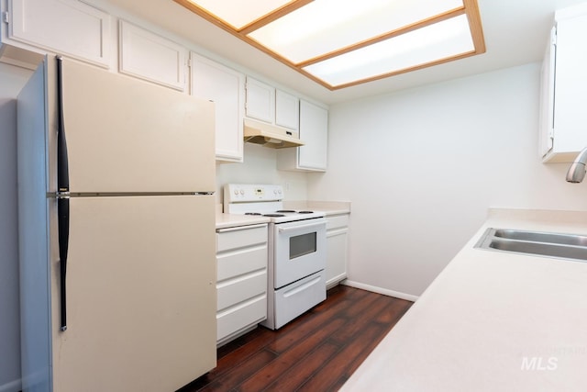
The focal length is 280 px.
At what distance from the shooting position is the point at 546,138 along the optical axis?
1.81 m

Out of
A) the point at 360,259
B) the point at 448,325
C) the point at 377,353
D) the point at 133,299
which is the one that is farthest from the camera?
the point at 360,259

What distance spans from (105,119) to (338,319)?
219 cm

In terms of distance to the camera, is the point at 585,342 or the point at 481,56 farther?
the point at 481,56

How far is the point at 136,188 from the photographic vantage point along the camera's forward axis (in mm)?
1295

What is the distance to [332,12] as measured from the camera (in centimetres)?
163

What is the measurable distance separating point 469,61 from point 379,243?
1.81m

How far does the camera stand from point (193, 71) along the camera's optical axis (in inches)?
79.2

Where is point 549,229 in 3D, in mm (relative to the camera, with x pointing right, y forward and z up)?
(1554, 1720, -200)

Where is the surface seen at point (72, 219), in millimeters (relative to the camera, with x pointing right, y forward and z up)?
(-872, 1122, -94)

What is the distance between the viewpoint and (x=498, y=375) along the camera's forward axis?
394 mm

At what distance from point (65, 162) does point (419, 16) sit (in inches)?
74.1

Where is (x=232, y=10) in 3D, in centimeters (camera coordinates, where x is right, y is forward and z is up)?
(-35, 162, 106)

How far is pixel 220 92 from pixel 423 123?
1.91 m

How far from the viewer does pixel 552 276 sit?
0.84m

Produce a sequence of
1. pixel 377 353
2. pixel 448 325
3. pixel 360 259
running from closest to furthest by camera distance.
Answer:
pixel 377 353 → pixel 448 325 → pixel 360 259

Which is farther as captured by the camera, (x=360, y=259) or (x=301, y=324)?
(x=360, y=259)

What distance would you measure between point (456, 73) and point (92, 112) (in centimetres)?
268

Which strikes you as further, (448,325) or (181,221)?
(181,221)

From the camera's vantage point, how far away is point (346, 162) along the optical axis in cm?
325

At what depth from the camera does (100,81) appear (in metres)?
1.17

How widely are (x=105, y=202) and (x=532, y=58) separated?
118 inches

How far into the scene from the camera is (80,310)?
1.15m
